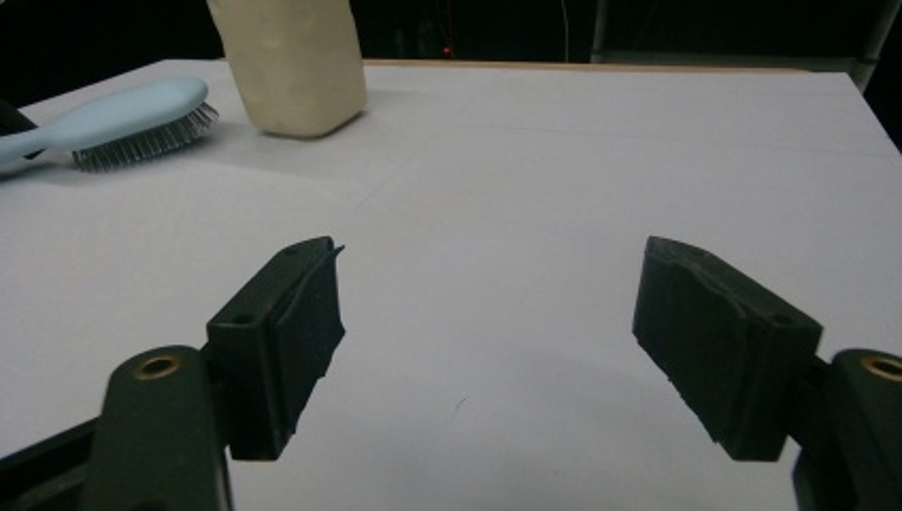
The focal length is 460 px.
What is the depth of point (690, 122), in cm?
32.4
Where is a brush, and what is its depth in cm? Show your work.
Position in the image: (147, 120)
Opposite edges: (97, 100), (118, 167)
Size in the image = √((118 − 97)² + (167 − 100)²) = 70 px
True size ≈ 5.1 cm
Depth = focal length × true size ÷ size in the image = 460 × 5.1 ÷ 70 = 33.5 cm
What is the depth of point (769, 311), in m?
0.069
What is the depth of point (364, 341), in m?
0.184
